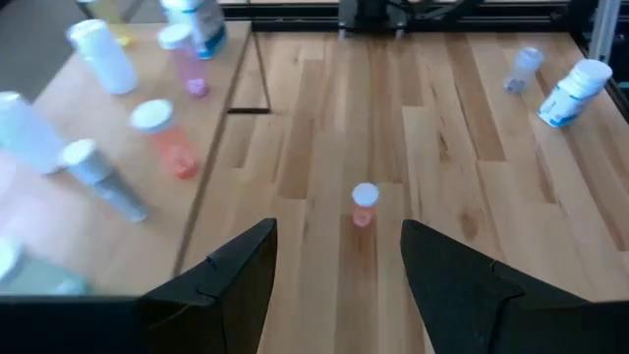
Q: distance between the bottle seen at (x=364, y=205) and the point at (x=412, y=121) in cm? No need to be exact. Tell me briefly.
About 20 centimeters.

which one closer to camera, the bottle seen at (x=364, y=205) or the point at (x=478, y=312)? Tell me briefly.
The closer one is the point at (x=478, y=312).

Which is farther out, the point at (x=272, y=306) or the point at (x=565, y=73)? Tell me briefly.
The point at (x=565, y=73), it's more distant.

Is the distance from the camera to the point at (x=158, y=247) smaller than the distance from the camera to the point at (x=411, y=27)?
Yes.

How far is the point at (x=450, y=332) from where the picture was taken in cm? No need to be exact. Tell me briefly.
I'd estimate 8 centimeters.

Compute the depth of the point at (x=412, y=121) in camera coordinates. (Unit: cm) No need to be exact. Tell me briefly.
The depth is 47 centimeters.

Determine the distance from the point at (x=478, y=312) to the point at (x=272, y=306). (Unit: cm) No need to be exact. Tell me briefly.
Best guess: 30 centimeters.

